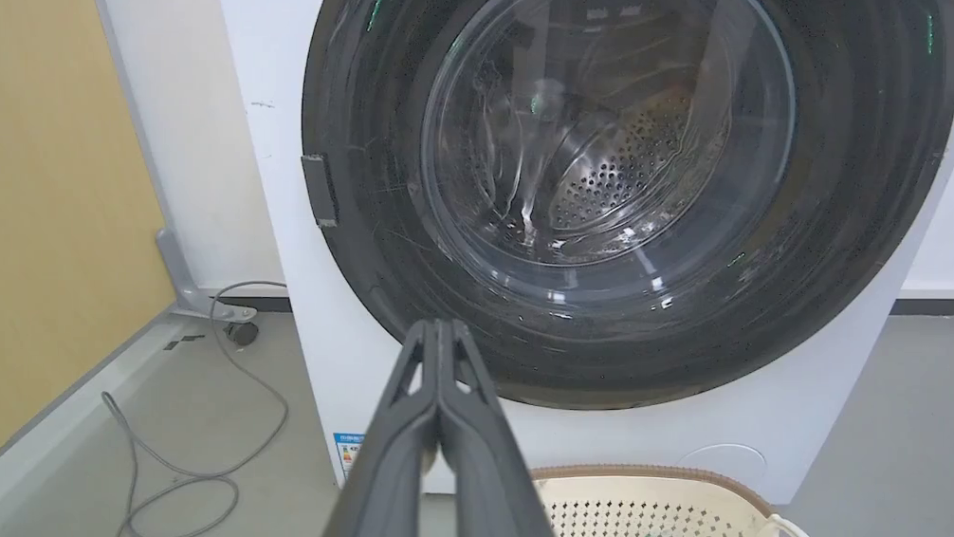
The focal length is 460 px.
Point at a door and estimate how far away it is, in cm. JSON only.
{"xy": [376, 212], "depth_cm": 41.4}
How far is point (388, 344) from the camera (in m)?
0.51
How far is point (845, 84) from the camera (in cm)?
31.9
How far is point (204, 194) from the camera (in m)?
1.02
